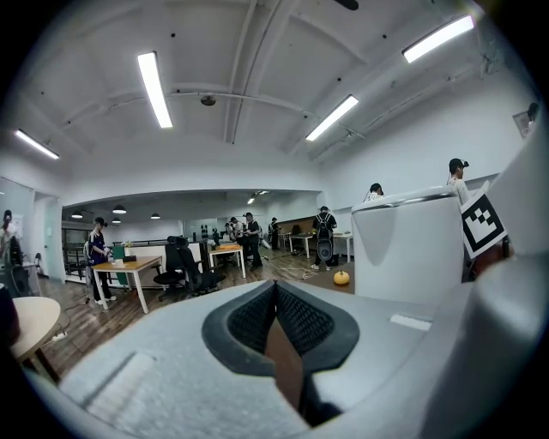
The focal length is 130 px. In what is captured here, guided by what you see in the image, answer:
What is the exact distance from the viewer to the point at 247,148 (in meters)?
3.009

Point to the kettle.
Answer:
(407,249)

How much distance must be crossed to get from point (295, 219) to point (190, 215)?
4.528 m

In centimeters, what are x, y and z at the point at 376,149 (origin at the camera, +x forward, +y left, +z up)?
(221.3, -226.4, 152.5)

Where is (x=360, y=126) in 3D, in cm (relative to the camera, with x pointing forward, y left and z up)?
(217.5, -192.3, 203.5)

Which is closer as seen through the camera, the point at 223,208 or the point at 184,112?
the point at 184,112

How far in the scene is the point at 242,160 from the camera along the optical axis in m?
2.944

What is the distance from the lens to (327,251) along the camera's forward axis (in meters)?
2.639

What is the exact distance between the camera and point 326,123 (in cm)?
181.4

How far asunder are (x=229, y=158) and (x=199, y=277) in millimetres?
2584

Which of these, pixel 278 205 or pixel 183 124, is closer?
pixel 183 124

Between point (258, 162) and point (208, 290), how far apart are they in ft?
9.738

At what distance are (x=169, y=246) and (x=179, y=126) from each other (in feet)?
8.288

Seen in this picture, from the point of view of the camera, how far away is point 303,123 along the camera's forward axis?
2435 millimetres

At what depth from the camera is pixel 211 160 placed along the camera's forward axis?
2658 millimetres

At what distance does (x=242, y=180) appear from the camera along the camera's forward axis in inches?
114.70

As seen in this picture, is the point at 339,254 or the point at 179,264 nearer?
the point at 179,264

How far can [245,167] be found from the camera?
116.88 inches
